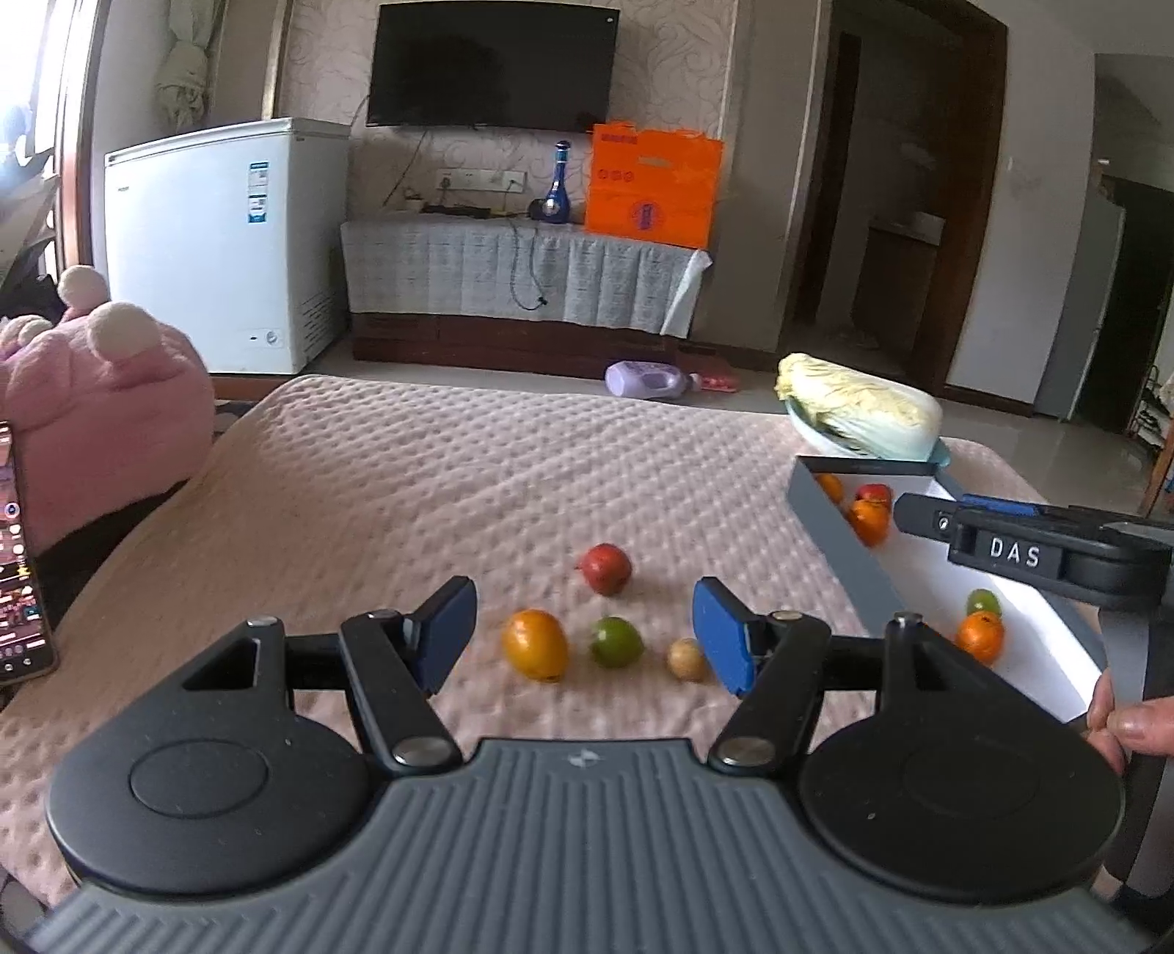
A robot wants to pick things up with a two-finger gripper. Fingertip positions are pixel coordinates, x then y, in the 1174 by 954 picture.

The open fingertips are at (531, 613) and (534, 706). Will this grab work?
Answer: Yes

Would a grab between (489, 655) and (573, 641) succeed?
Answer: Yes

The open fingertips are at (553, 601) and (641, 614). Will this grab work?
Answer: No

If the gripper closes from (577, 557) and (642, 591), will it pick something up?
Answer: Yes

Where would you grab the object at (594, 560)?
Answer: [[563, 570], [644, 586]]

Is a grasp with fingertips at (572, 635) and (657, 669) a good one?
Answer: Yes

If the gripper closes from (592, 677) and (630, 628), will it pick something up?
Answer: Yes

